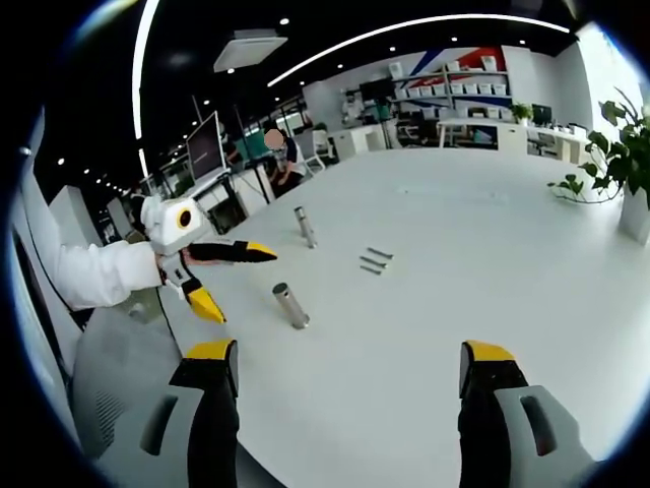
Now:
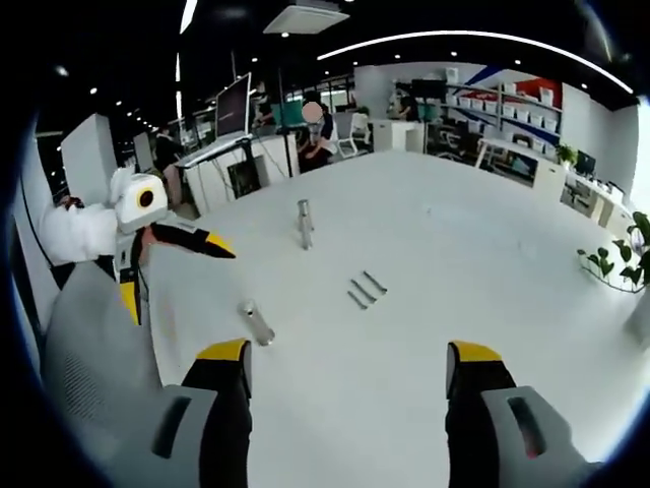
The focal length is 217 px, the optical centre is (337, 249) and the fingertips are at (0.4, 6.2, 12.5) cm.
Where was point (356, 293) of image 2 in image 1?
[367, 265]
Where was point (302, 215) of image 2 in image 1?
[301, 219]
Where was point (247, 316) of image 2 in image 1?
[283, 298]
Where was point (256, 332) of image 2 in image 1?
[292, 318]
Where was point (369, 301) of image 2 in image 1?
[380, 267]
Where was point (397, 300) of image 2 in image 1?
[403, 260]
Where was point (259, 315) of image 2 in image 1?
[294, 298]
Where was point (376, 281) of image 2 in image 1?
[381, 252]
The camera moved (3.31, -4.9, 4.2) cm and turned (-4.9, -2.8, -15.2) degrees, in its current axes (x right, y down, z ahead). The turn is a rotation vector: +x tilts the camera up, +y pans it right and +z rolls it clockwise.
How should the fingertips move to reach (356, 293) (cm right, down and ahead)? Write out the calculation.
Same point in image 1: (367, 265)
Lens distortion: small
With the camera's turn undone = (367, 265) rotated by (4.9, 2.8, 15.2) degrees = (375, 255)
Parallax in y = 255 - 293 = -38 px
Pixels from centre = 255 - 249 = 6 px
Depth = (focal length * move down - pixels from centre * move ahead) / parallax = (217 * (-4.9) - 6 * 4.2) / (-38) = (-1063.3 - 25.2) / (-38) = -1088.5 / (-38) = 28.6 cm
Right of the camera = (x - centre x) * depth / focal length = (356 - 337) * 28.6 / 217 = 2.5 cm
Down from the camera = (y - centre y) * depth / focal length = (293 - 249) * 28.6 / 217 = 5.8 cm
Offset = (right, down, depth) - fingertips = (2.5, 5.8, 28.6) - (0.4, 6.2, 12.5) = (2.1, -0.4, 16.1) cm
Between the fingers? no
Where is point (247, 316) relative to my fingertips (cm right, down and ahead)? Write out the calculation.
Same point in image 1: (283, 298)
Lens distortion: too large to triangulate
Depth by eye: about 19.6 cm
Right of the camera: about -9.1 cm
Down from the camera: about 6.7 cm
Offset = (right, down, depth) - fingertips = (-9.1, 6.7, 19.6) - (0.4, 6.2, 12.5) = (-9.5, 0.5, 7.1) cm
Between the fingers? no
